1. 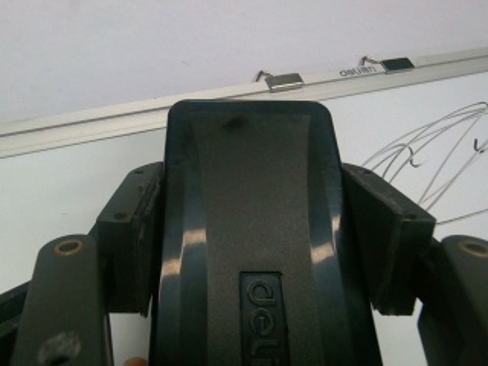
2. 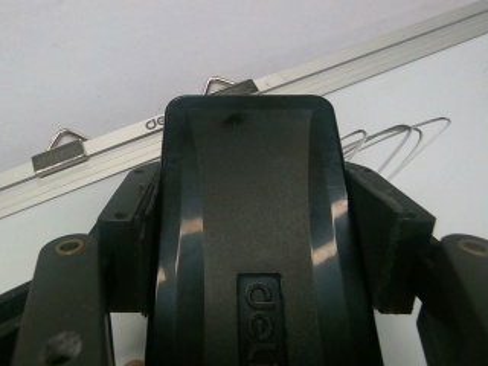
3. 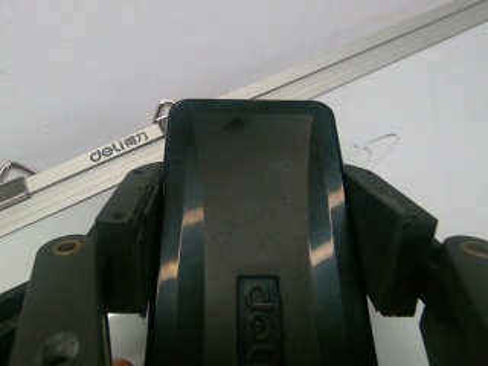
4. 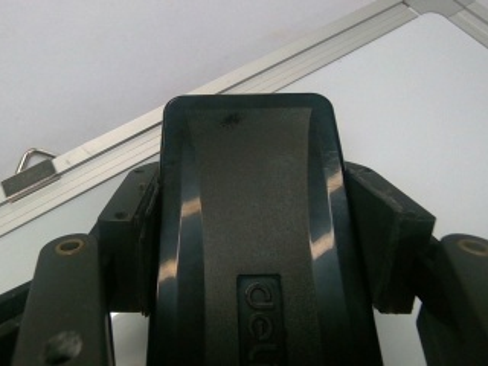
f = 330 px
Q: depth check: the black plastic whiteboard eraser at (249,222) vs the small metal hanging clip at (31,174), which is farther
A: small metal hanging clip
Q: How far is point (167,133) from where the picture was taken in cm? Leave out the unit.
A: 9.0
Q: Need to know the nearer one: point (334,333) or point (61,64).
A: point (334,333)
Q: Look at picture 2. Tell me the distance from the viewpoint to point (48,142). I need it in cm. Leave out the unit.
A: 12.8
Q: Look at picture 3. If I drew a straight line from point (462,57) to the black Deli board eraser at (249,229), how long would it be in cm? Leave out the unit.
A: 14.5
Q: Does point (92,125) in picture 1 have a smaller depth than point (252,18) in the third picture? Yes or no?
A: yes
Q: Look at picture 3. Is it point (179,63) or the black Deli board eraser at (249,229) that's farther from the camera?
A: point (179,63)
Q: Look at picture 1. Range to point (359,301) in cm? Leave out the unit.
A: 7.4
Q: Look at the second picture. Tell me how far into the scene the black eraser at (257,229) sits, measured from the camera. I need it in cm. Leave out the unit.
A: 7.7
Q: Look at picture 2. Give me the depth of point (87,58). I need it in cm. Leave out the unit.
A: 15.0
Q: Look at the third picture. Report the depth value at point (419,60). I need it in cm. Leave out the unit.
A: 15.6
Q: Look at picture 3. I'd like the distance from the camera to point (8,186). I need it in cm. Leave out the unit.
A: 10.5
